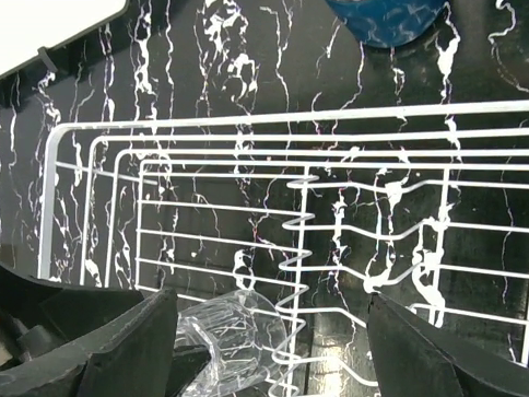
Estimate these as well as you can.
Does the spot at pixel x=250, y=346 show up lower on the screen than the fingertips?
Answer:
yes
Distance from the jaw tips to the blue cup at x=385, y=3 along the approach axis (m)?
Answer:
0.219
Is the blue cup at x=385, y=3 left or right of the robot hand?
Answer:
right
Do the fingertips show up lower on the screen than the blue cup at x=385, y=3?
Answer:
yes
